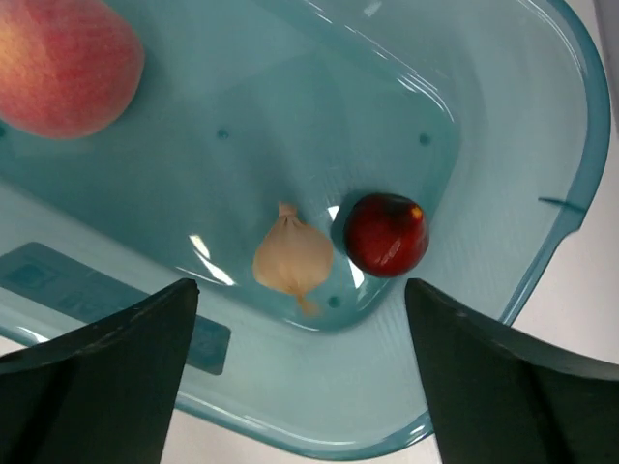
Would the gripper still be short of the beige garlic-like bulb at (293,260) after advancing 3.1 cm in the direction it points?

yes

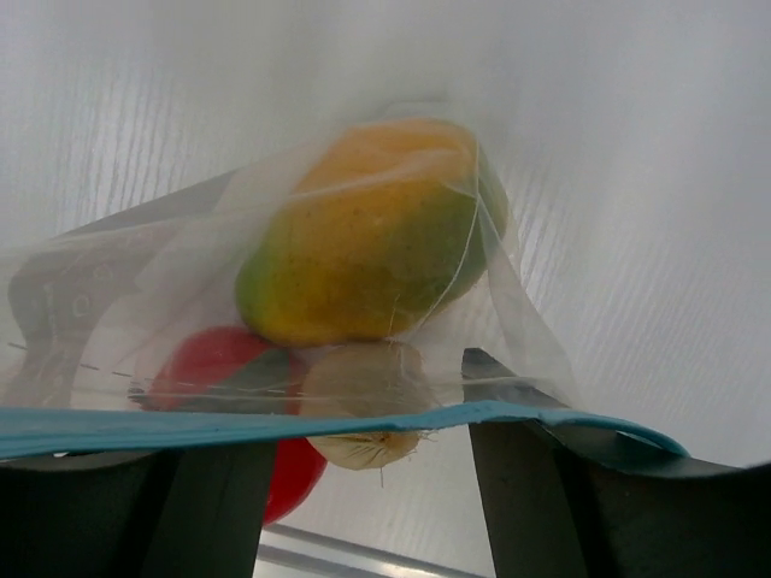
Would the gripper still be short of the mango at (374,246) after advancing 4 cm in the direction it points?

no

